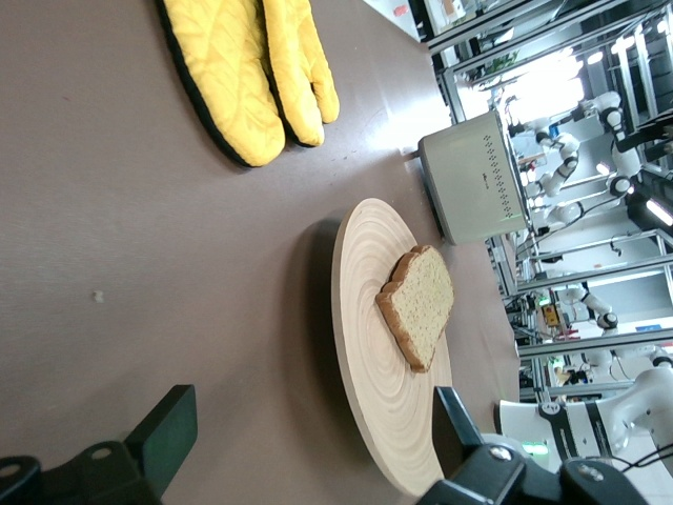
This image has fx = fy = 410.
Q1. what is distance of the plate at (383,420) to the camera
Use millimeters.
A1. 385 millimeters.

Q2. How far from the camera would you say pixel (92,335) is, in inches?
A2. 7.4 inches.

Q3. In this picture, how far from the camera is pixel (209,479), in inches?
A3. 8.9 inches.

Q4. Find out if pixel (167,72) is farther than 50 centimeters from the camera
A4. No.

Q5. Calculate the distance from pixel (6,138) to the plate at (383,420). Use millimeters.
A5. 348 millimeters.

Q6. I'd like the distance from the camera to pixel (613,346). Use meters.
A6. 1.423 meters.

